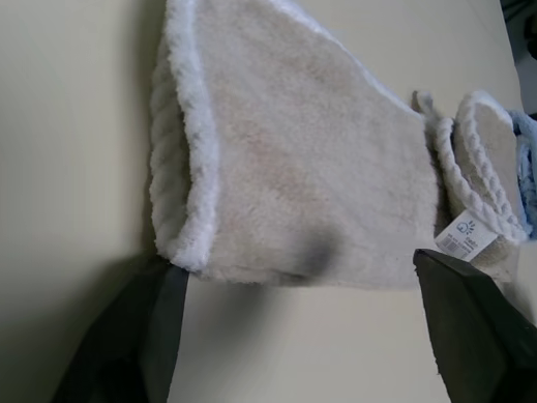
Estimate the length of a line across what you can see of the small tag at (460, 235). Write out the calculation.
True span ≈ 2.7 cm
Opposite edges: (449, 224), (478, 253)
Apparent span = √((478 − 449)² + (253 − 224)²) = 41 px
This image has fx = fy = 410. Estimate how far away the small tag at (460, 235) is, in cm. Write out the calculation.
Distance = focal length × true span / apparent span = 410 × 2.7 / 41 = 27.0 cm
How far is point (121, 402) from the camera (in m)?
0.08
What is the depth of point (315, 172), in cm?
17.2
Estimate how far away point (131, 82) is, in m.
0.13
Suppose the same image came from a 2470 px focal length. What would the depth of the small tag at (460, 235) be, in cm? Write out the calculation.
Distance = focal length × true span / apparent span = 2470 × 2.7 / 41 = 162.7 cm
